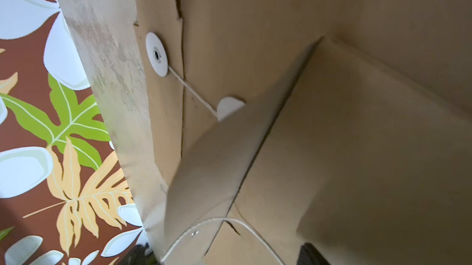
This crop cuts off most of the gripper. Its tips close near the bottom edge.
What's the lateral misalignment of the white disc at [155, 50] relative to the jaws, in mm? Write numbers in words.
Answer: Left by forty millimetres.
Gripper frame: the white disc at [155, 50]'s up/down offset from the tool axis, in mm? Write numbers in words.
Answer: Up by seventy millimetres.
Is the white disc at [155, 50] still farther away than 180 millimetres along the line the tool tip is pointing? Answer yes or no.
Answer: No.
